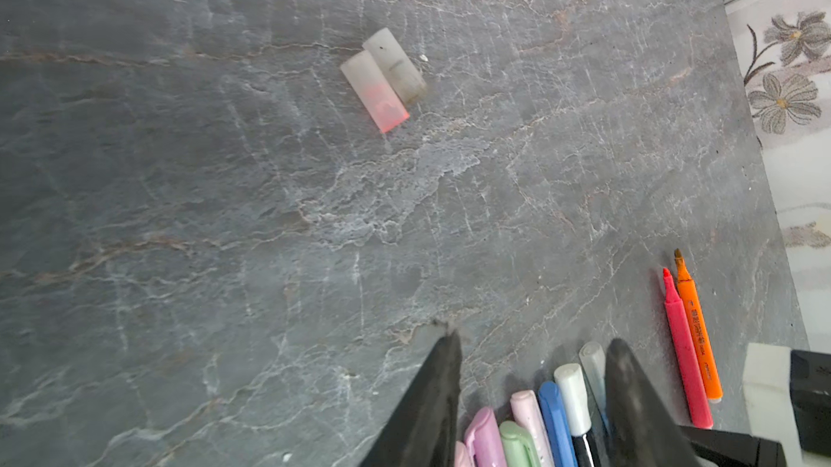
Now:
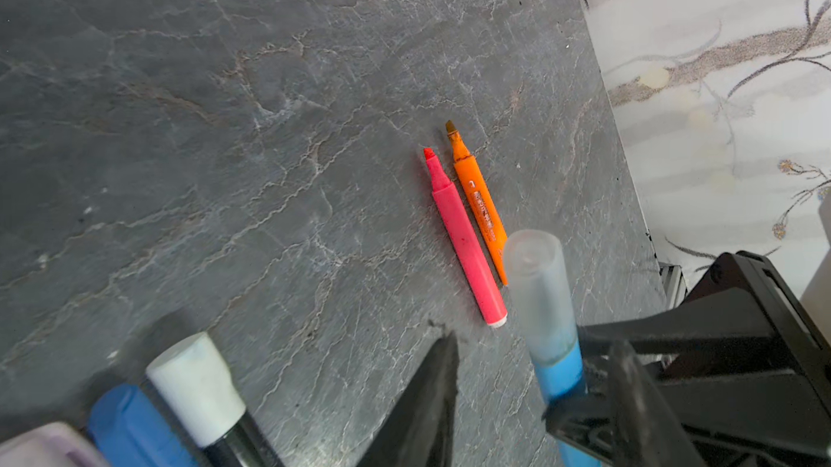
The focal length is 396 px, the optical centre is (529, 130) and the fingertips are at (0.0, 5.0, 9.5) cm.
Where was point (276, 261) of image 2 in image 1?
[595, 330]
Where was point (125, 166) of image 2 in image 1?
[550, 256]
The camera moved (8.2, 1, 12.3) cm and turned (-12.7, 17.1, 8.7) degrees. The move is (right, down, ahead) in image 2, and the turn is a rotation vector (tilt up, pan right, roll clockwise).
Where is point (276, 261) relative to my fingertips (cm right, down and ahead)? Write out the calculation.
Same point in image 1: (595, 330)
Lens distortion: small
Corrected for the turn = (595, 330) rotated by (12.7, -17.1, -8.7) degrees = (496, 225)
Parallax in x = 496 - 276 = 220 px
Pixels from centre = 496 - 529 = -33 px
Depth = (focal length · move right - pixels from centre · move ahead) / parallax = (396 · 8.2 - (-33) · 12.3) / 220 = (3247.2 - (-405.9)) / 220 = 3653.1 / 220 = 16.6 cm
Right of the camera ≈ -10.7 cm
Down from the camera ≈ 5.2 cm
Offset = (right, down, depth) - fingertips = (-10.7, 5.2, 16.6) - (0.0, 5.0, 9.5) = (-10.7, 0.2, 7.1) cm
Between the fingers? no
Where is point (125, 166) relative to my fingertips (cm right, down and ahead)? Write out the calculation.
Same point in image 1: (550, 256)
Lens distortion: small
Corrected for the turn = (550, 256) rotated by (12.7, -17.1, -8.7) degrees = (444, 170)
Parallax in x = 444 - 125 = 319 px
Pixels from centre = 444 - 529 = -85 px
Depth = (focal length · move right - pixels from centre · move ahead) / parallax = (396 · 8.2 - (-85) · 12.3) / 319 = (3247.2 - (-1045.5)) / 319 = 4292.7 / 319 = 13.5 cm
Right of the camera = (x - centre x) · depth / focal length = (125 - 529) · 13.5 / 396 = -13.8 cm
Down from the camera = (y - centre y) · depth / focal length = (166 - 130) · 13.5 / 396 = 1.2 cm
Offset = (right, down, depth) - fingertips = (-13.8, 1.2, 13.5) - (0.0, 5.0, 9.5) = (-13.8, -3.8, 4.0) cm
Between the fingers? no
